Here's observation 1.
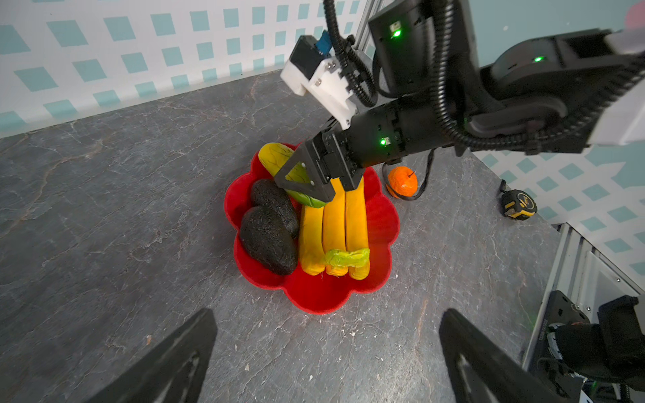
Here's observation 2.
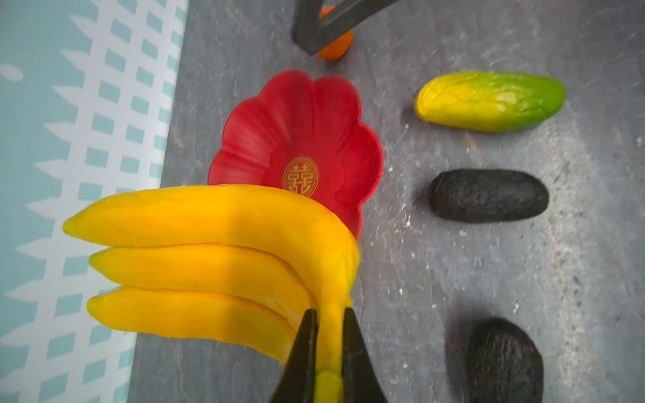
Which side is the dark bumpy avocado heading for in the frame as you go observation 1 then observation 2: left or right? Right.
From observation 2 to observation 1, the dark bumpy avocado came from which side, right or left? Right.
